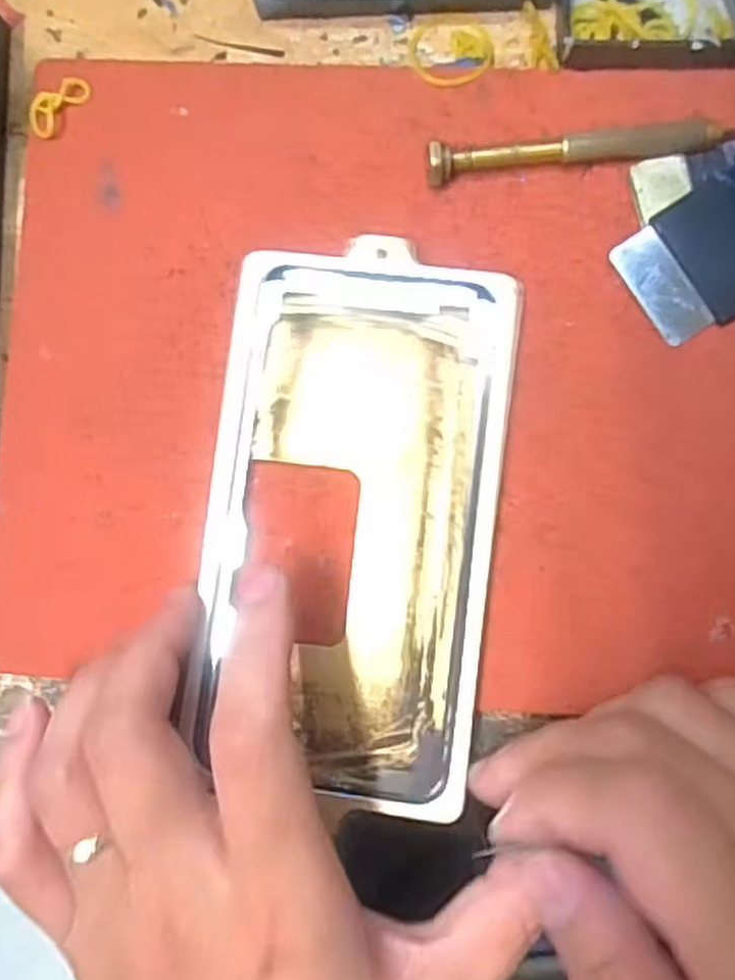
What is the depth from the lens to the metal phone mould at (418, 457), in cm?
23.4
